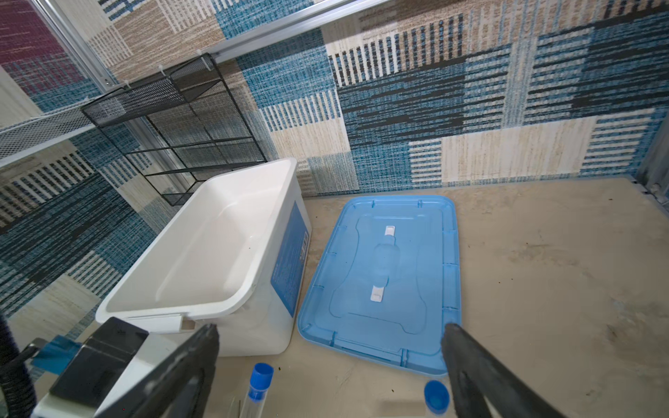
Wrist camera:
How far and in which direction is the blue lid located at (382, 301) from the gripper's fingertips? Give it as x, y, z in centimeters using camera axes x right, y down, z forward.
(8.5, 9.6, 29.4)

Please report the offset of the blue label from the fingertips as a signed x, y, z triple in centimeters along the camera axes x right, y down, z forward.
(-7.3, 6.0, 30.3)

